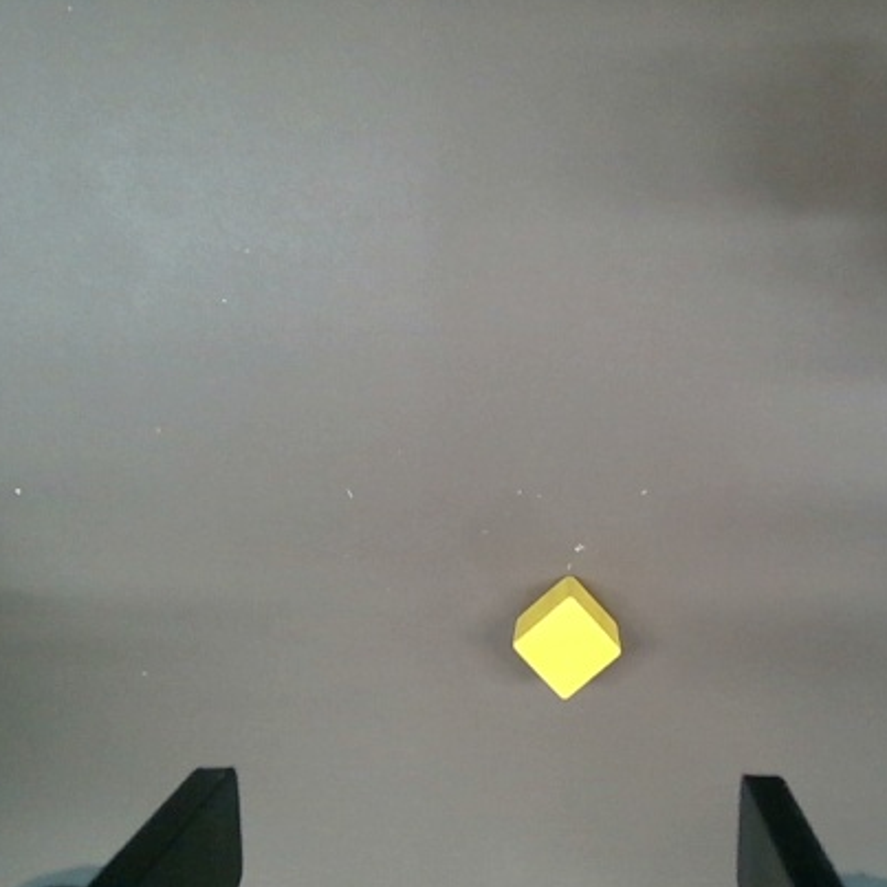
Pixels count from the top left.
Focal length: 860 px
Tool tip moves 90 cm along its heading. Still short of the block at (568, 639) afterwards?
a) Yes b) No
Answer:
b) No
Where does the block at (568, 639) sit, left or right, with respect to the gripper?
a) left b) right
Answer:
b) right
